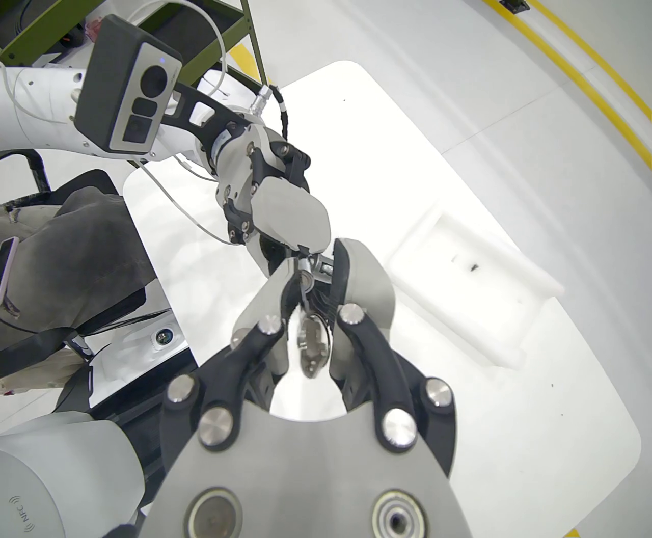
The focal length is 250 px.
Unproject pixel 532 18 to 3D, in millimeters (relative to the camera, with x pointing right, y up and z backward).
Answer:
(1395, 1557, -1312)

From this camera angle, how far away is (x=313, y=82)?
0.53 metres

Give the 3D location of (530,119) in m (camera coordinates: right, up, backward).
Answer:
(1.141, 0.751, -1.178)

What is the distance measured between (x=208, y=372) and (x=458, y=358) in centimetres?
45.0

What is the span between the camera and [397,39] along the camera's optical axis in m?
1.30

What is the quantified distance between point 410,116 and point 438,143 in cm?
20.2

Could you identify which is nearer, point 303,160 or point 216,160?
point 303,160

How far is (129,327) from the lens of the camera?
0.78m

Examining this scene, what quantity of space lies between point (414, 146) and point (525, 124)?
1.23m

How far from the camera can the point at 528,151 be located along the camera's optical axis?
3.737 feet

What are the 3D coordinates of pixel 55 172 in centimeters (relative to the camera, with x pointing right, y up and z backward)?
(-141.6, 48.2, -123.5)

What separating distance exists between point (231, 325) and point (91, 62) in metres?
0.38

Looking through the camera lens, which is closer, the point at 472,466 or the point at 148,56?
the point at 148,56

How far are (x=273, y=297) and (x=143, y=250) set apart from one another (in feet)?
1.87

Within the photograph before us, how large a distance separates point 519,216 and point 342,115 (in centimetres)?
105.5

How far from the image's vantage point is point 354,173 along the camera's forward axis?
48.2 cm

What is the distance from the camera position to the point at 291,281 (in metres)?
0.11

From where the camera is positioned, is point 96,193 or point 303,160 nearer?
point 303,160

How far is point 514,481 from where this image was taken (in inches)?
13.96

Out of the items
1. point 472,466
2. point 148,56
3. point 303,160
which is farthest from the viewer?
point 472,466

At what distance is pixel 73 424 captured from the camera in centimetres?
33.1

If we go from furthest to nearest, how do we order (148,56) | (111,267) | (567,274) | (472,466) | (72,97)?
(567,274)
(111,267)
(472,466)
(72,97)
(148,56)

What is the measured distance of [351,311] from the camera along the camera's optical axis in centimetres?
8.4
